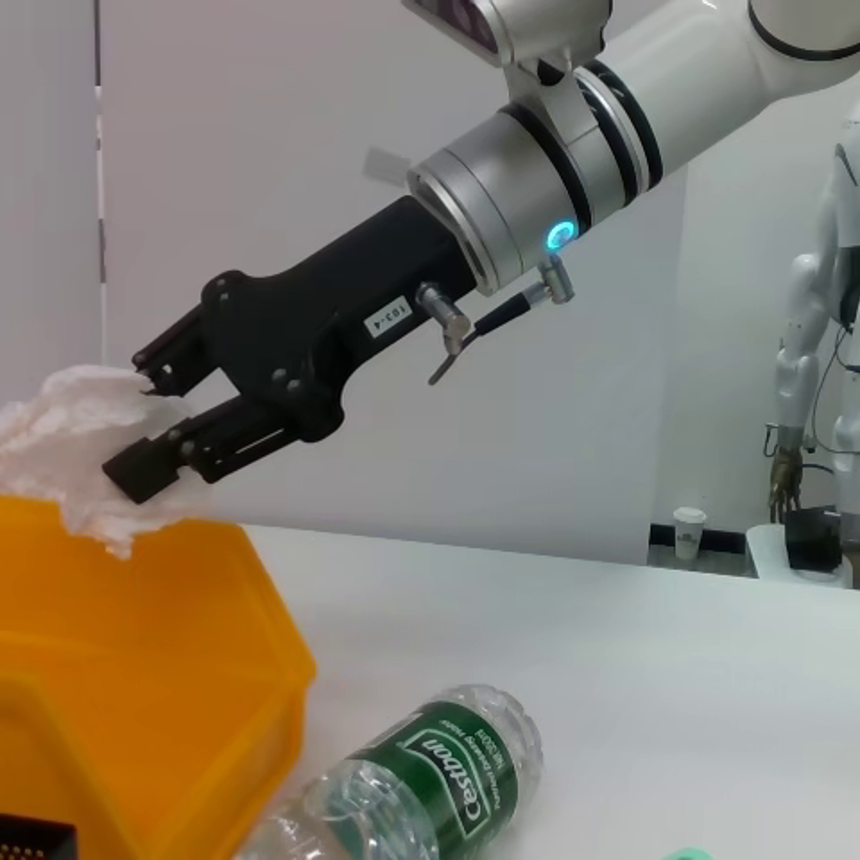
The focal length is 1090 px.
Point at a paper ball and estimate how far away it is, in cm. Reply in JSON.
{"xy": [63, 450], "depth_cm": 42.1}
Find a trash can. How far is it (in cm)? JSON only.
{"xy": [146, 672], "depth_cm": 46.3}
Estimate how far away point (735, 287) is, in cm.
254.3
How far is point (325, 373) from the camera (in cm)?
40.8
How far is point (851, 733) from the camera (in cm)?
56.8
